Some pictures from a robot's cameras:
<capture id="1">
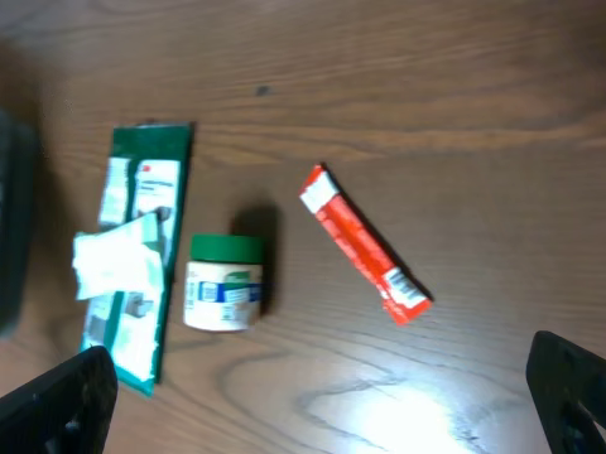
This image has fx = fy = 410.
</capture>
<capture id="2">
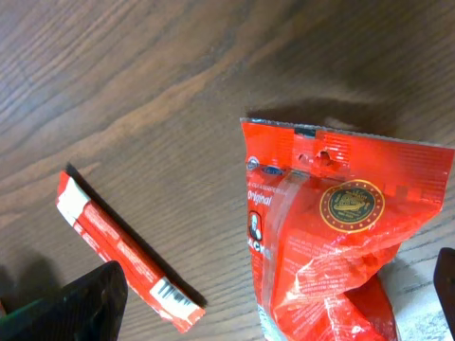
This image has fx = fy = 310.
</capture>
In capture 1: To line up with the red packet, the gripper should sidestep right.
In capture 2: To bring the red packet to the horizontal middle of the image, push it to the right.
